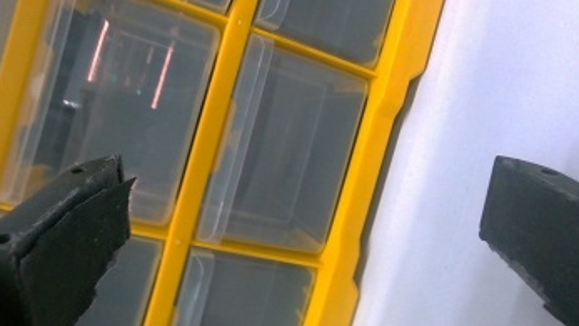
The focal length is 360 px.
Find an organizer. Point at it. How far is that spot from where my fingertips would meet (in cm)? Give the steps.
Where the fingertips would meet: pixel (302, 169), depth: about 11.4 cm
Organizer: pixel (276, 181), depth: about 21.4 cm
Forward = object depth - fingertip depth = 21.4 - 11.4 = 10.0 cm
Right of the fingertips: about -0.7 cm
Down from the fingertips: about 1.4 cm
Distance = sqrt(forward^2 + right^2 + down^2) = sqrt(10.0^2 + (-0.7)^2 + 1.4^2) = 10.1 cm
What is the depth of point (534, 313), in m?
0.126
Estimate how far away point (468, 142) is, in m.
0.173
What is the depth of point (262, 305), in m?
0.220
